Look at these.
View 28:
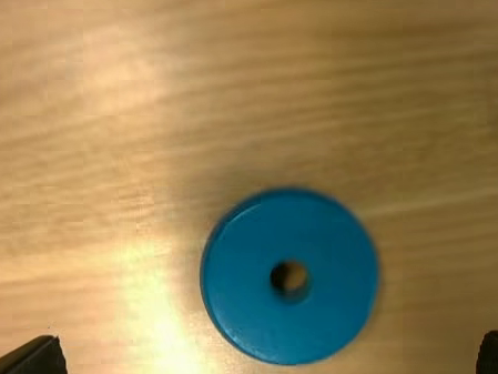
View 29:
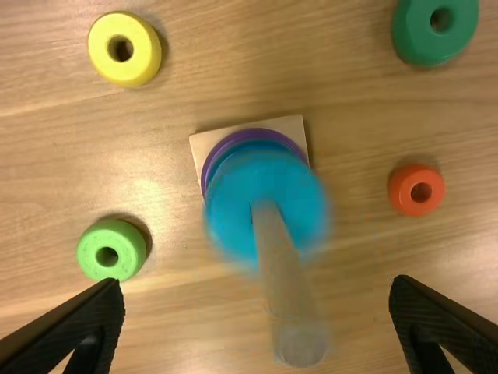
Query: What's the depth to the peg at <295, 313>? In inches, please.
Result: 3 inches
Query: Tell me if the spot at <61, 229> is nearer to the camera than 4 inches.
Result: Nope
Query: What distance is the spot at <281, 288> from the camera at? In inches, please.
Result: 3 inches
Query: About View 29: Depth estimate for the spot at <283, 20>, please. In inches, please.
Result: 9 inches
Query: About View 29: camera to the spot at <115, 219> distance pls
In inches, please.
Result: 10 inches
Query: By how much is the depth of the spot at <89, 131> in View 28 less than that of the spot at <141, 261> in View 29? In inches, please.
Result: 3 inches
